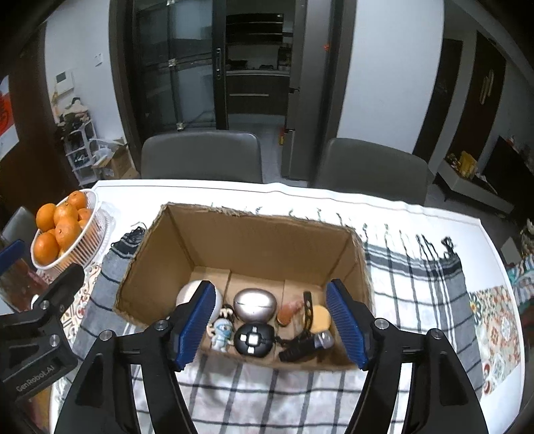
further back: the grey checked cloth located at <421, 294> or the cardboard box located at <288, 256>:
The grey checked cloth.
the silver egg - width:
2.4 inches.
